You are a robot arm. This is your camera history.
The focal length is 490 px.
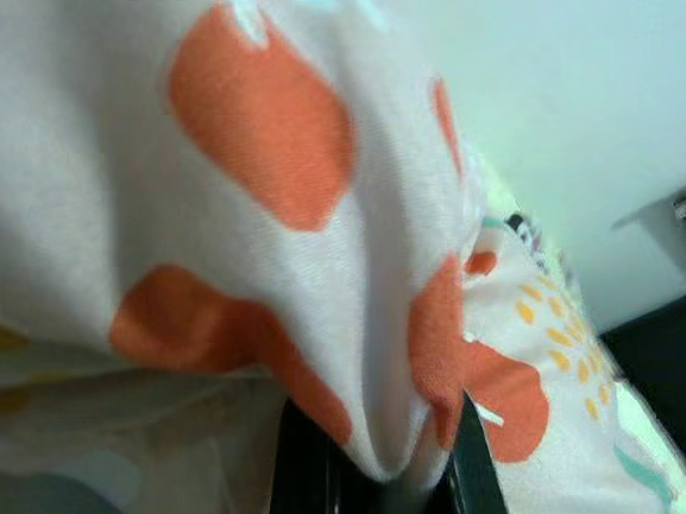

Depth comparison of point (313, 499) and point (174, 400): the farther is point (174, 400).
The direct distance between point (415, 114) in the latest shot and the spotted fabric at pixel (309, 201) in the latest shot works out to 19 mm.
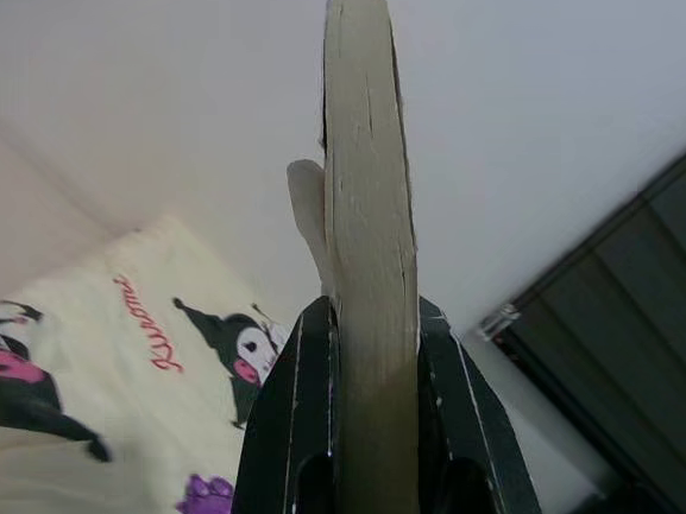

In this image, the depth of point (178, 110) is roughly 772 mm.
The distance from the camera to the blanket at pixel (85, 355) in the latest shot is 466 mm.
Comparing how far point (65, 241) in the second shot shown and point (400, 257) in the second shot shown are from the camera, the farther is point (65, 241) in the second shot shown.
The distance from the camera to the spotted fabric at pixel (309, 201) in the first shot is 58 mm.
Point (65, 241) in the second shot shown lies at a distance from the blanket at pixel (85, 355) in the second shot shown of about 311 mm.
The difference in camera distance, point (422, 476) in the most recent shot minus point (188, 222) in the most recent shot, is -745 mm.
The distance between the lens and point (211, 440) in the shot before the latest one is 98 mm.
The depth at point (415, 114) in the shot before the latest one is 63 mm.
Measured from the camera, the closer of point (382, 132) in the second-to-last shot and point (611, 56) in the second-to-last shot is point (382, 132) in the second-to-last shot.
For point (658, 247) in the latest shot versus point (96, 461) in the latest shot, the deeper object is point (658, 247) in the latest shot.
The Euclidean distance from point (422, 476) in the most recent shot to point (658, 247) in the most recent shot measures 960 mm.
